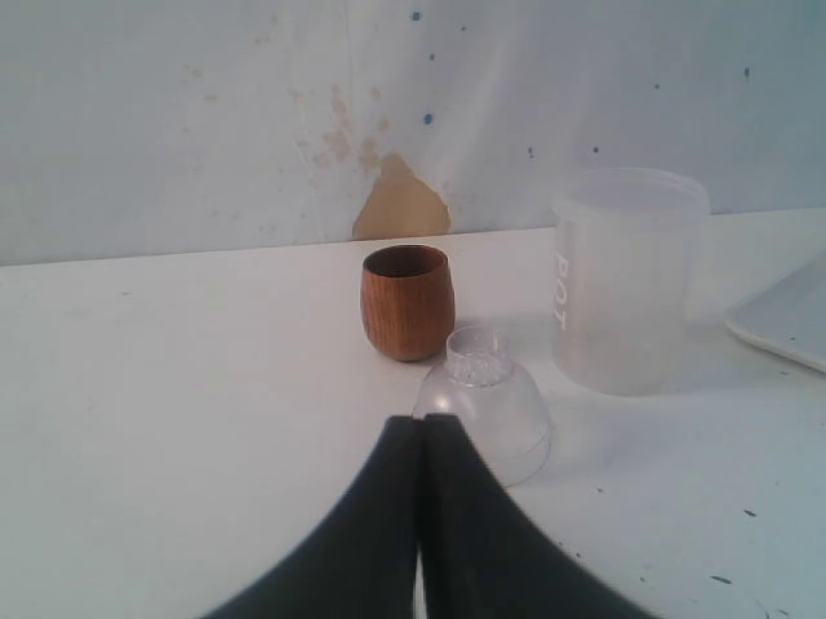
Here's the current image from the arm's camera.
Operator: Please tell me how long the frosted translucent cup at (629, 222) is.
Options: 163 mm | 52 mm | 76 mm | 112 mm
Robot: 163 mm
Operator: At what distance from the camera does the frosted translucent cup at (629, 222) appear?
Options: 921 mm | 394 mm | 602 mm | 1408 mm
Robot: 394 mm
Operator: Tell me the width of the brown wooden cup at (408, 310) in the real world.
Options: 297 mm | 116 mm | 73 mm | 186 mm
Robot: 73 mm
